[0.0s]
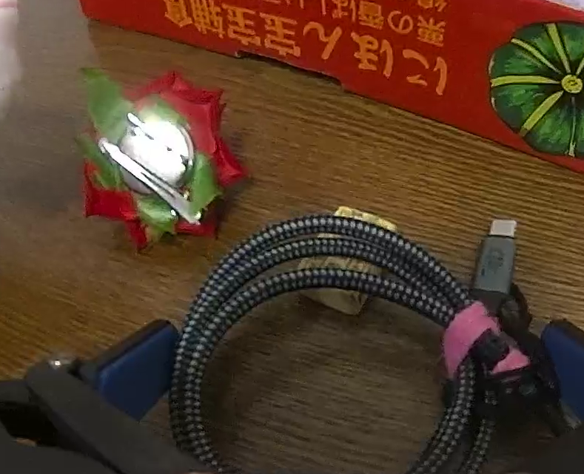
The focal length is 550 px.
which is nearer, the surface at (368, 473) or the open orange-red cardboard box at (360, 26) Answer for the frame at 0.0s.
surface at (368, 473)

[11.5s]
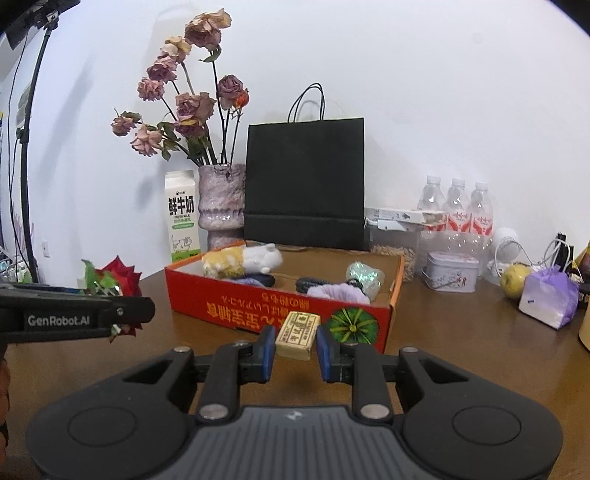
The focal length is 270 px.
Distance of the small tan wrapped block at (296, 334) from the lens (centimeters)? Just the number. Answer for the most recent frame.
14.7

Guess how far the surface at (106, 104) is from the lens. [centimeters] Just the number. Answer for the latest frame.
72.9

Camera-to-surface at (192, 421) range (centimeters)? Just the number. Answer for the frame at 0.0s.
12.4

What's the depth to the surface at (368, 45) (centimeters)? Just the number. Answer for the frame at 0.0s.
21.0

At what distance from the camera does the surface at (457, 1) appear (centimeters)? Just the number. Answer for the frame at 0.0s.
17.1

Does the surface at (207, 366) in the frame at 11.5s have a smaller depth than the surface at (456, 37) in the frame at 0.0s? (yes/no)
yes

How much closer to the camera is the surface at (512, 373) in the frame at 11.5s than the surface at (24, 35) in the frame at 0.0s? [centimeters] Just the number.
9.3

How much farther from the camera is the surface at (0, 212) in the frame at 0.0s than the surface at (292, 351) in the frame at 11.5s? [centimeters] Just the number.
7.8

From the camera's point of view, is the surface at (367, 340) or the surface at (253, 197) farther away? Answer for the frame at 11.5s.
surface at (253, 197)

